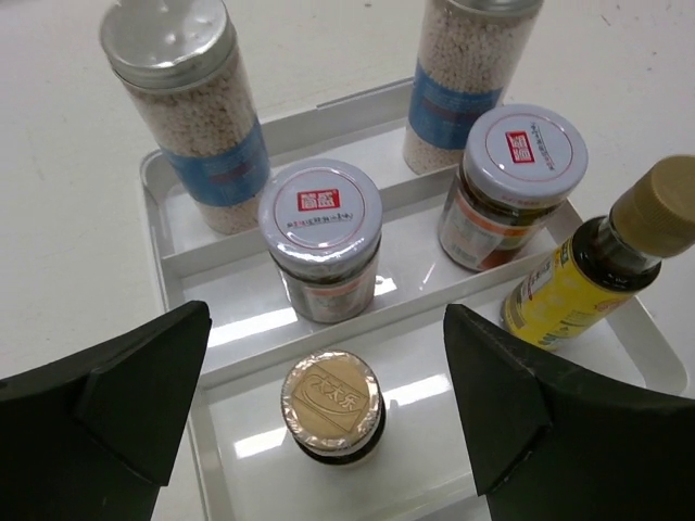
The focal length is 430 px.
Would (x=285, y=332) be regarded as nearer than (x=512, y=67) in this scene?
No

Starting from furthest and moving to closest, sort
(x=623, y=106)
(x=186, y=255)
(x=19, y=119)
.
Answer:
(x=19, y=119), (x=623, y=106), (x=186, y=255)

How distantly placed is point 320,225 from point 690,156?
0.471ft

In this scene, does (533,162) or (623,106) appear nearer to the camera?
(533,162)

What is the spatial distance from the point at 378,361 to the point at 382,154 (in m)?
0.165

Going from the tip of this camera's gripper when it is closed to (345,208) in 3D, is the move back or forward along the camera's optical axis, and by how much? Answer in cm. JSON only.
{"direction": "forward", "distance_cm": 5.8}

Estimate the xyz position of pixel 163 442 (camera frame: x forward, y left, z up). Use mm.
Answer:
(114, 48, -48)

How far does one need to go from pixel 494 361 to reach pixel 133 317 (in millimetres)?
271

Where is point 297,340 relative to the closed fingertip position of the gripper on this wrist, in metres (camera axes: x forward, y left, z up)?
(0.110, 0.020, -0.029)

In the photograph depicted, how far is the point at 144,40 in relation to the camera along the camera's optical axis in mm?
183

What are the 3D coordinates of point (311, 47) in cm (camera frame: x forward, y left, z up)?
(40.8, 2.7, 20.9)

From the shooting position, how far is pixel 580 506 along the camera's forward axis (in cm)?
6.8

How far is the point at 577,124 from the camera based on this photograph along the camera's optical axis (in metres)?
0.351

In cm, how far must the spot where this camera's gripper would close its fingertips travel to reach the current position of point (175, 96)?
12.2

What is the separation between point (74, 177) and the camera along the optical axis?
0.356 meters

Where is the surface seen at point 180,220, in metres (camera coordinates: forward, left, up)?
(0.320, 0.119, 0.033)

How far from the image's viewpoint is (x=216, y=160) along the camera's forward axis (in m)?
0.234

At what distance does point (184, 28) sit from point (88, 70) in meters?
0.301

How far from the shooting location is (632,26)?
39.6 cm

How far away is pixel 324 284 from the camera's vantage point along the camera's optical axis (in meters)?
0.217

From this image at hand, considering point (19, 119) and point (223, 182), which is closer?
point (223, 182)

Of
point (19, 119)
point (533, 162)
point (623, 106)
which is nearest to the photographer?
point (533, 162)

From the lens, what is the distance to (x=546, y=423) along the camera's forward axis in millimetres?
74

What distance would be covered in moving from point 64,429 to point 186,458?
210 millimetres

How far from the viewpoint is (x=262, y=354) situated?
257 millimetres

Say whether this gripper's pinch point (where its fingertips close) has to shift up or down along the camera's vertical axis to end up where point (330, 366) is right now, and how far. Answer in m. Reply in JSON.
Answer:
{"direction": "down", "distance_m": 0.025}

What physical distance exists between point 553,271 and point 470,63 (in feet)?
0.392
